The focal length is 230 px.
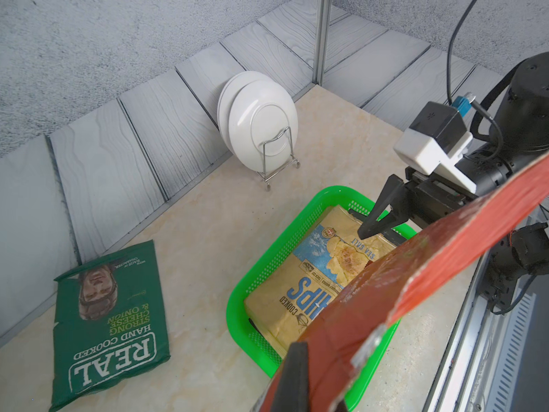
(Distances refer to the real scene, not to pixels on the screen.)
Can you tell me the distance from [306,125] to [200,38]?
35.2 centimetres

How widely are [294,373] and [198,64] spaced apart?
1.999 ft

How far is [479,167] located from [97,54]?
0.574m

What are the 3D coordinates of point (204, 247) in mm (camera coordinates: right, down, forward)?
(-160, 93, 560)

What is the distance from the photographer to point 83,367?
0.444 metres

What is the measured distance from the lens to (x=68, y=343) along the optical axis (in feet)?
1.538

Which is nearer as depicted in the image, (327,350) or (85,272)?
(327,350)

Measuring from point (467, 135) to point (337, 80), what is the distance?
0.762m

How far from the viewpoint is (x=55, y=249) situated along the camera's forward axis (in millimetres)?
500

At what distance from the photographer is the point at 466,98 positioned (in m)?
0.190

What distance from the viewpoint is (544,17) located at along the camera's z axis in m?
0.490

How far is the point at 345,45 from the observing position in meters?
0.782

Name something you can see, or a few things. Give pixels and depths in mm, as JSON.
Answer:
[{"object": "dark green REAL bag", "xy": [109, 321], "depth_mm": 484}]

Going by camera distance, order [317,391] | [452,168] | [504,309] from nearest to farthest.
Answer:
[317,391]
[452,168]
[504,309]

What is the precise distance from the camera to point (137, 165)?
541 millimetres

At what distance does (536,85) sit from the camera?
0.164 metres

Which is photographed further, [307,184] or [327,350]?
[307,184]

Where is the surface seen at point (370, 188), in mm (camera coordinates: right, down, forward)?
(270, -45, 617)
